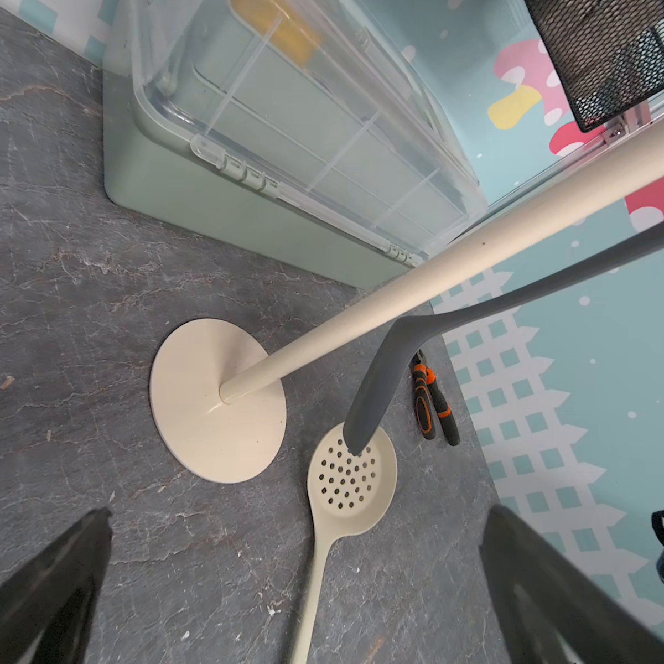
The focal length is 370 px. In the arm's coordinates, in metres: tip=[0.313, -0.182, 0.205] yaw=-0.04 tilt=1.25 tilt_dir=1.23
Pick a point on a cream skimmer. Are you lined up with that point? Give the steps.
Cream skimmer: pixel (353, 477)
Spot straight below the gripper: (69, 588)
Error right in the picture ≈ 0.230 m
Error up in the picture ≈ 0.097 m
Picture right, in the arm's axes = (cos(yaw), sin(yaw)) = (cos(-0.04), sin(-0.04)) = (0.999, -0.040)
Picture up, in the arm's axes = (-sin(yaw), cos(yaw)) = (0.040, 0.999)
Move = error right × picture right + error up × picture up = 0.230 × (0.999, -0.040) + 0.097 × (0.040, 0.999) = (0.234, 0.088) m
Target = tip + move = (0.313, -0.182) + (0.234, 0.088) = (0.547, -0.094) m
Distance to move = √(0.234² + 0.088²) = 0.250 m
Lined up (within 0.02 m)? 0.250 ≥ 0.02, so no
